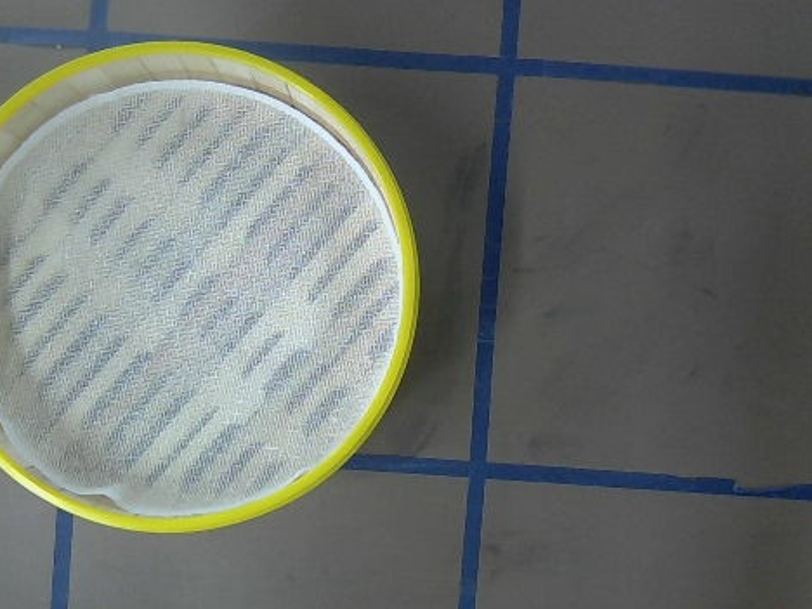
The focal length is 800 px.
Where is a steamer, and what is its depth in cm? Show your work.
Position in the image: (406, 332)
Edge pixels: (170, 42), (170, 533)
Span in pixels = 533 - 42 = 491 px
Real span ≈ 21.8 cm
Distance from the camera = focal length * real span / span in pixels = 800 * 21.8 / 491 = 35.5 cm
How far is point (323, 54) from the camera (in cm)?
46.8
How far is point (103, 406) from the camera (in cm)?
38.8
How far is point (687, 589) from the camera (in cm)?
47.9
